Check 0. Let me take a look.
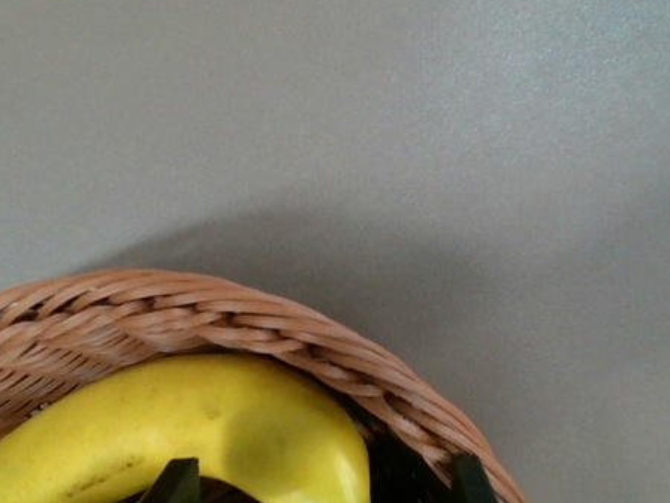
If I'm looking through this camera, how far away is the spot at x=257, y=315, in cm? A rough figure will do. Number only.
16
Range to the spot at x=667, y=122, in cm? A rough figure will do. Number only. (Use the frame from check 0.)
20
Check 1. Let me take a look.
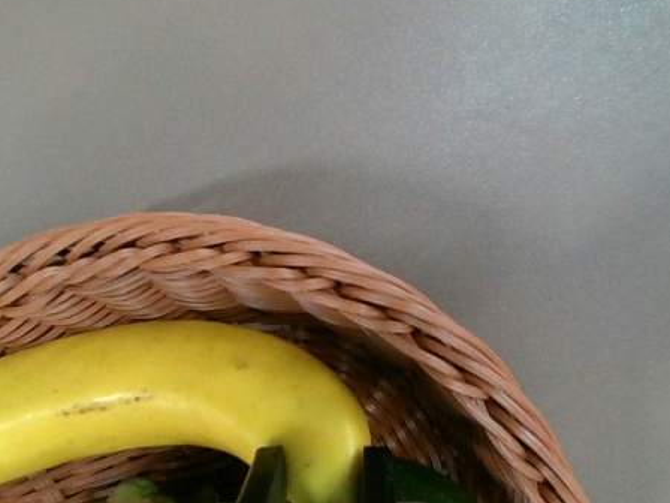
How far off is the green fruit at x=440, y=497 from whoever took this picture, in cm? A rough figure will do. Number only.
16
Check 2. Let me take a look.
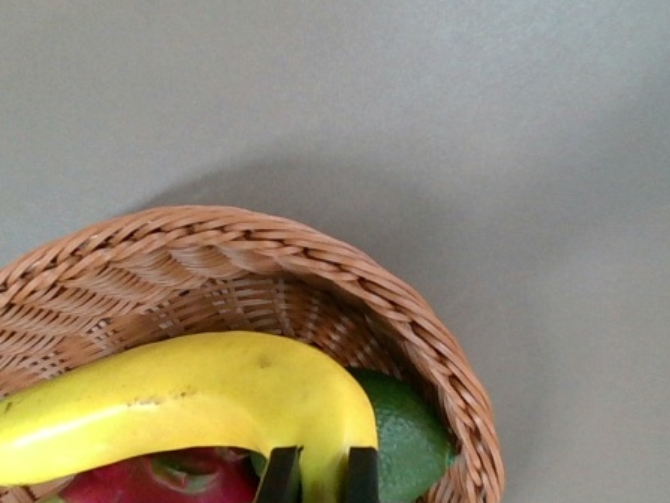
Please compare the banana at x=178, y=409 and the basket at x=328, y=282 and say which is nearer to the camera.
banana
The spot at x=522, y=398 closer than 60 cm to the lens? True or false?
True.
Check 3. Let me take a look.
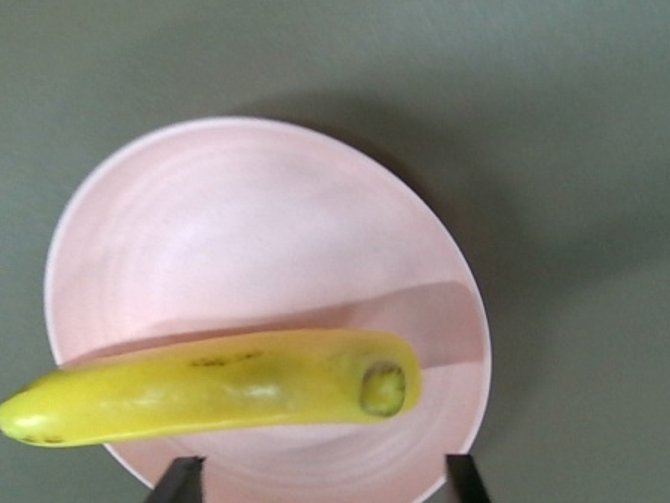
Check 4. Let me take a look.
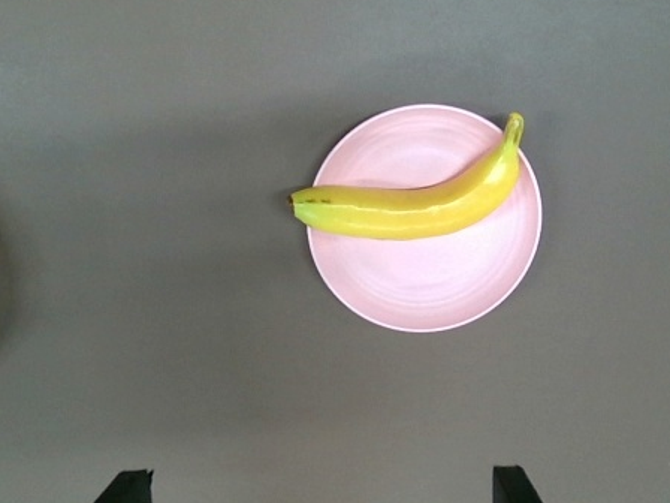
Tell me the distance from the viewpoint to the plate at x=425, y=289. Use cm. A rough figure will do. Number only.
52
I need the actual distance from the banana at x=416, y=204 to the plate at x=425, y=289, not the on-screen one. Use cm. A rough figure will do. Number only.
9
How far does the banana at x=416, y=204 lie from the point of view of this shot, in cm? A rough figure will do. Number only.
47
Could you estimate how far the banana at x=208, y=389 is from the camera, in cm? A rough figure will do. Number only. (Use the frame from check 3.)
22
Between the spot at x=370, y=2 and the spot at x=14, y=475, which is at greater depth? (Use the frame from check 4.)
spot at x=14, y=475
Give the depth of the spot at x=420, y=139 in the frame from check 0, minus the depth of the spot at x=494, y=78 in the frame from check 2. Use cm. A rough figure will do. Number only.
-6
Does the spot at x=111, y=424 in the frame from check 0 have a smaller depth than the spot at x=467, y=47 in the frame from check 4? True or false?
True.
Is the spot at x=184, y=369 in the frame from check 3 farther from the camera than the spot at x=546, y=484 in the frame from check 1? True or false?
True.
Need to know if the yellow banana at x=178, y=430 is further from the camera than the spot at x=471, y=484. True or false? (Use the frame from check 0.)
True.
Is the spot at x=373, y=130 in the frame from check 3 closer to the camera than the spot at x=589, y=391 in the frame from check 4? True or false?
True.
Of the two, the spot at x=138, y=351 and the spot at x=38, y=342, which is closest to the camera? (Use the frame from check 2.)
spot at x=138, y=351
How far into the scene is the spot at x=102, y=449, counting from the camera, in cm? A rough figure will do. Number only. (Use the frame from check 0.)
18
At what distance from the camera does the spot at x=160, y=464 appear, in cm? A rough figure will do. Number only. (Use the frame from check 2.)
23
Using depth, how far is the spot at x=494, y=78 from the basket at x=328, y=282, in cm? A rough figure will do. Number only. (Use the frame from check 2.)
13
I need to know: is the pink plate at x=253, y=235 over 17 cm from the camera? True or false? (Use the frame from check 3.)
True.
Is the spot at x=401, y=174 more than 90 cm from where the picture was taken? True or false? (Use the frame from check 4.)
False.
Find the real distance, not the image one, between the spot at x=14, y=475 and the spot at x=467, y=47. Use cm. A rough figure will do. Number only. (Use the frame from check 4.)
62
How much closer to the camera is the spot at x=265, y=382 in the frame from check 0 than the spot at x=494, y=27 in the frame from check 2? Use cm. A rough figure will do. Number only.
10
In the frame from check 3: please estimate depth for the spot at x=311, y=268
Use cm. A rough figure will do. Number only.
25
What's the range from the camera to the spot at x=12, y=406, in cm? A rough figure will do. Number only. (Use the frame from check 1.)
17
